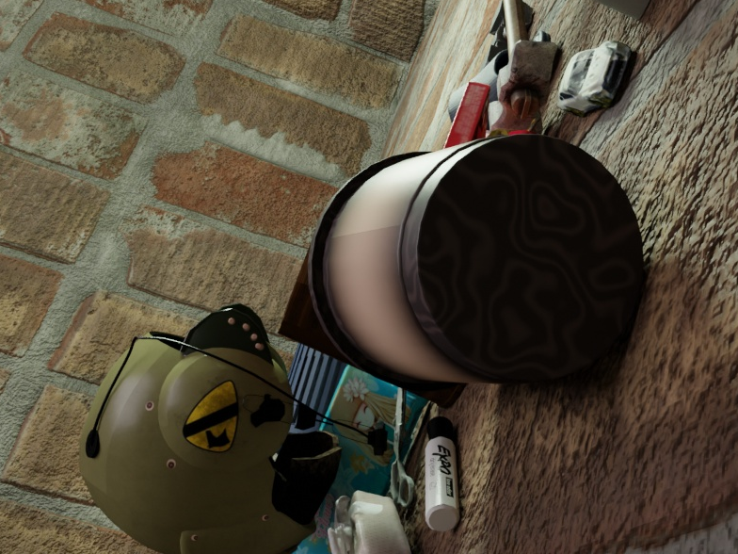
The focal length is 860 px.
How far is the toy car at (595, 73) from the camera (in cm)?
67.1
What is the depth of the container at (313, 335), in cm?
80.1
